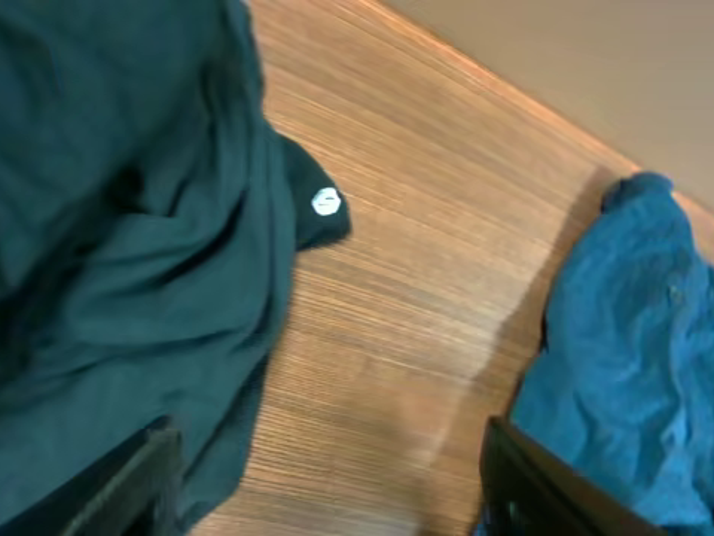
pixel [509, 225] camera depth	423 mm
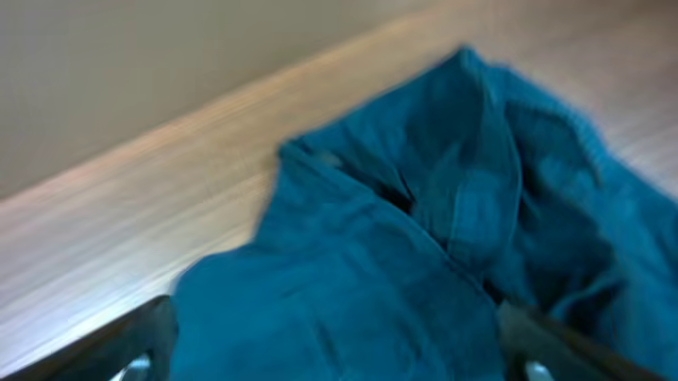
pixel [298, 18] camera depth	319 mm
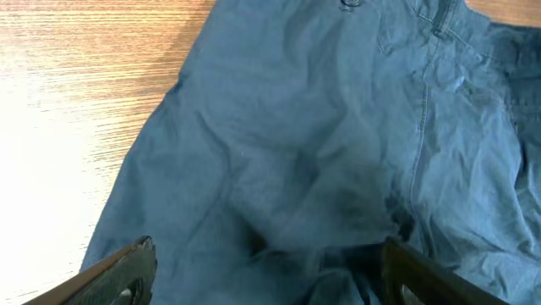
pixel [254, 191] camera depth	209 mm
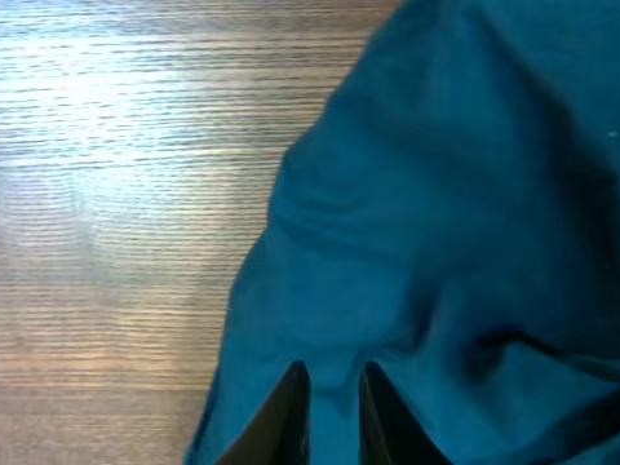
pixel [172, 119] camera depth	169 mm
